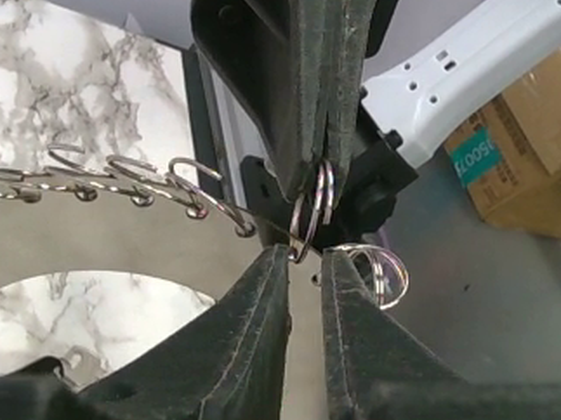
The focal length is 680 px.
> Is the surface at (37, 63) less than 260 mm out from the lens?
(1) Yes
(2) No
2
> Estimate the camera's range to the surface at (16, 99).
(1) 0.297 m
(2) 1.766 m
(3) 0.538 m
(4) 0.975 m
3
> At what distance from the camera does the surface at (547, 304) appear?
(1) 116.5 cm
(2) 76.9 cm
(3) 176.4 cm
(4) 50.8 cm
2
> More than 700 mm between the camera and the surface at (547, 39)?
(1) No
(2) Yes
1
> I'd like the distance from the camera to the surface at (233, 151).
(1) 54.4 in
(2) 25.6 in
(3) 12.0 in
2
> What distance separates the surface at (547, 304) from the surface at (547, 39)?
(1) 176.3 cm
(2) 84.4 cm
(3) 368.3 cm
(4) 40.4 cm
4
